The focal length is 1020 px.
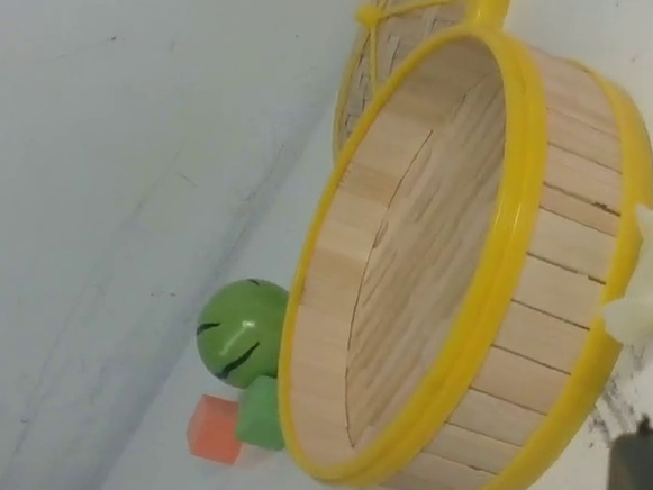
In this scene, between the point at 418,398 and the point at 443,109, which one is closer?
the point at 418,398

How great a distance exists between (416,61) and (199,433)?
36.1cm

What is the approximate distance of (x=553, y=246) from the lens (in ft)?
1.26

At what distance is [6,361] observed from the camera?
1.01 m

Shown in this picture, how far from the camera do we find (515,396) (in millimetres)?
391

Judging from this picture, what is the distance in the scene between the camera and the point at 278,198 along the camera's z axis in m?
0.88

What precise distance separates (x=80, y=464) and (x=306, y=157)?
0.48 metres

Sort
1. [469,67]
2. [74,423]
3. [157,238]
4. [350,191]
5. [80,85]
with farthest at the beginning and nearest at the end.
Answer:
[74,423] → [157,238] → [80,85] → [350,191] → [469,67]

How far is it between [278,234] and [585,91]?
1.467ft

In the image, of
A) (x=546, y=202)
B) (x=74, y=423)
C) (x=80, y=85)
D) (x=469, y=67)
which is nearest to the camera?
(x=546, y=202)

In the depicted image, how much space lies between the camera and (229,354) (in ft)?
2.18

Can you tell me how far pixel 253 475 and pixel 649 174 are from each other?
0.42 metres

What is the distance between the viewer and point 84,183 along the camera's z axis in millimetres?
893

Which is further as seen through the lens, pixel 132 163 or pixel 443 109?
pixel 132 163

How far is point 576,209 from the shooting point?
0.39 meters

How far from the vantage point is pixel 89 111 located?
2.787 ft

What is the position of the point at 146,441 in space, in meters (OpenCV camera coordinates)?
(-0.181, 0.198, 1.029)

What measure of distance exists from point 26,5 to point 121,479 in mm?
516

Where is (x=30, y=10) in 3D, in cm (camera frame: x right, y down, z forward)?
(-22.6, -17.9, 79.2)

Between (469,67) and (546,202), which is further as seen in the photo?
(469,67)

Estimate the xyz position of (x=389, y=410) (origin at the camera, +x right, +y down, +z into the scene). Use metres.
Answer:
(0.030, 0.079, 0.482)

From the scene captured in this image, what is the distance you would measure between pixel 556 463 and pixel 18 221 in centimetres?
63.1

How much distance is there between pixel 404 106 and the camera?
0.54m
